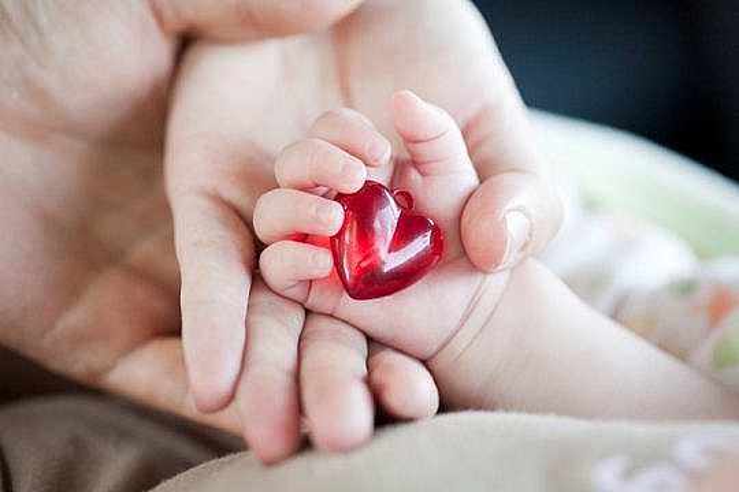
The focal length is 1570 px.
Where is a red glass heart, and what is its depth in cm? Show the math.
Location: (383, 242)
Opposite edges: (381, 295), (383, 186)
Size in pixels = sqrt((383 - 381)**2 + (295 - 186)**2) = 109 px
Physical size ~ 2.6 cm
Distance from the camera = focal length * physical size / size in pixels = 1570 * 2.6 / 109 = 37.4 cm
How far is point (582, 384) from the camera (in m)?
0.413
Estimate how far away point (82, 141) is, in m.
0.462
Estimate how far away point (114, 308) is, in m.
0.456
